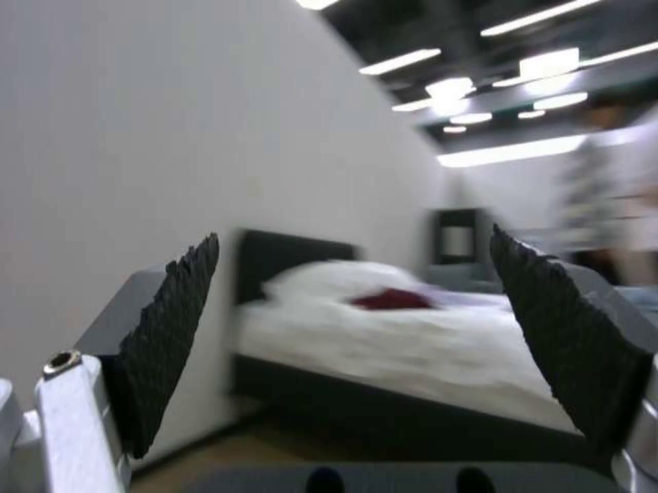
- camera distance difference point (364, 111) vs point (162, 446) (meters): 1.70
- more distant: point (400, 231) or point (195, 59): point (400, 231)
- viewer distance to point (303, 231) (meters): 2.33
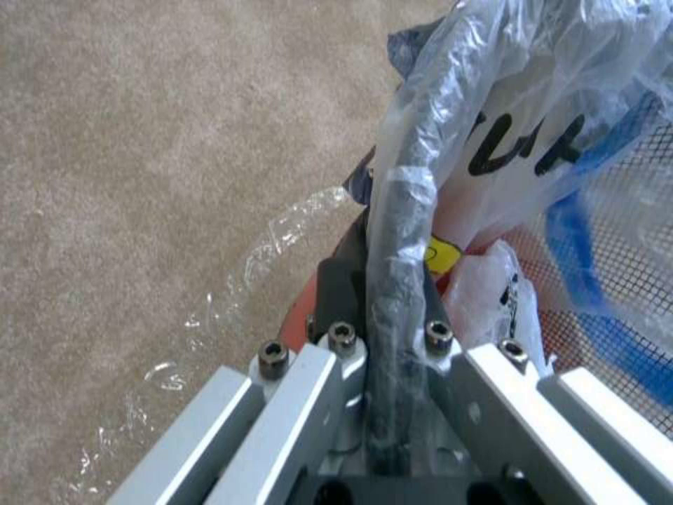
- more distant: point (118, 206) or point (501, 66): point (118, 206)
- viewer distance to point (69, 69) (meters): 0.47
